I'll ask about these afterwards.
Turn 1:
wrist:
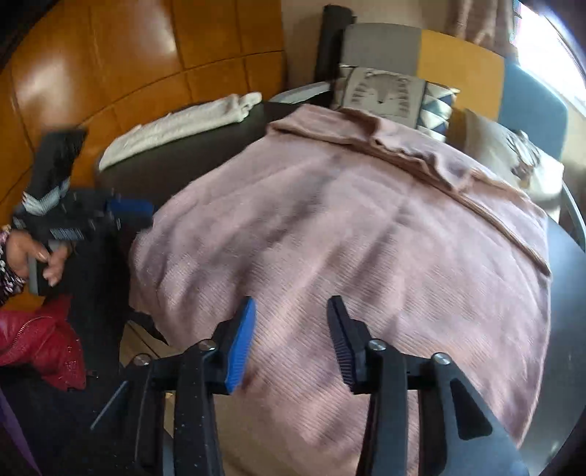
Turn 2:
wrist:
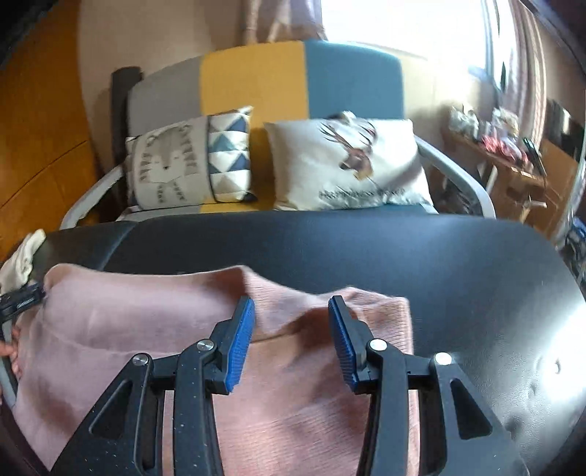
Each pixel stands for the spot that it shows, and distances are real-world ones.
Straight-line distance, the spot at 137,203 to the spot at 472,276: 37.5 inches.
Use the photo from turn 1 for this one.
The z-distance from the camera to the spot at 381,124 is 12.1 inches.
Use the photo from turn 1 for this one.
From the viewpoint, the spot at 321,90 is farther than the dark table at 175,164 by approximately 16.9 inches.
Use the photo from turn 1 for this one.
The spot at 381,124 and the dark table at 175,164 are 14.8 inches apart.
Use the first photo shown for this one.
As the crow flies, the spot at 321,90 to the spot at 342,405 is 40.9 inches.
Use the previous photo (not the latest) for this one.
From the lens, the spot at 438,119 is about 23.4 inches away.
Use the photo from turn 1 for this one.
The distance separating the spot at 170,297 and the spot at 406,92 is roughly 36.8 inches.
